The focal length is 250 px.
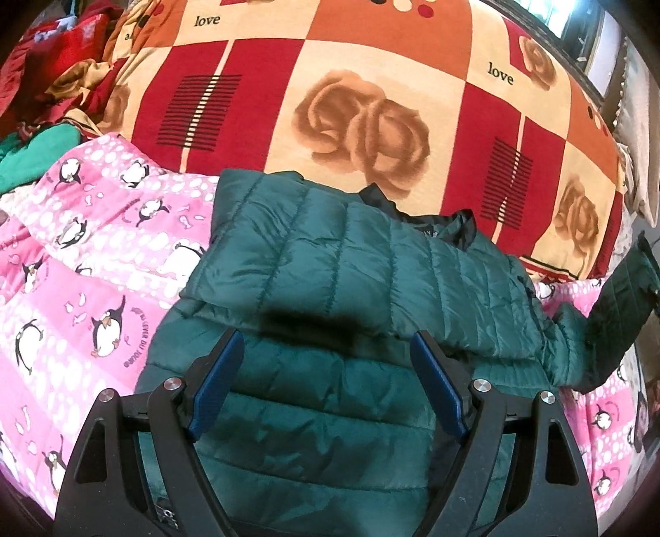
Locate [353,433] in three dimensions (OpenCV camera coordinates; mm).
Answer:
(17, 102, 137)

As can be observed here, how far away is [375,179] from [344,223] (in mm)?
138

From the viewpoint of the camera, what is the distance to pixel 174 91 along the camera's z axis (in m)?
0.29

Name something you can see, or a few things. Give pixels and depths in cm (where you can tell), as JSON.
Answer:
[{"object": "pink penguin blanket", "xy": [83, 269]}, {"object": "lifted sleeve", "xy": [611, 314]}, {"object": "dark green quilted jacket", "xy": [338, 289], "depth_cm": 18.5}]

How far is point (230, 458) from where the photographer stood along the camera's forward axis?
108 millimetres

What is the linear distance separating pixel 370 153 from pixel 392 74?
0.14 m

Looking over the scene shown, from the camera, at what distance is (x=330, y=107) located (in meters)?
0.31

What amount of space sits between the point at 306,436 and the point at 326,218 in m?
0.18

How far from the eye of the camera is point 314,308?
0.17 m

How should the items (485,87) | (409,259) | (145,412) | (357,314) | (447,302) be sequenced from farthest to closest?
(485,87), (409,259), (447,302), (357,314), (145,412)

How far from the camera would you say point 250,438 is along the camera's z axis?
0.12 m

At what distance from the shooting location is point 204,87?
0.979 feet

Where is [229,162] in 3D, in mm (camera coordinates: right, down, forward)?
(-142, -158, 328)

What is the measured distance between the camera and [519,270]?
12.56 inches

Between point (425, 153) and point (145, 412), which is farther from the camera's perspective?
point (425, 153)

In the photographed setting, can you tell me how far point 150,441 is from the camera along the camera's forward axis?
98 millimetres

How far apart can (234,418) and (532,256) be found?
1.715ft

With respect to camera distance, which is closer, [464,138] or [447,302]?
[447,302]
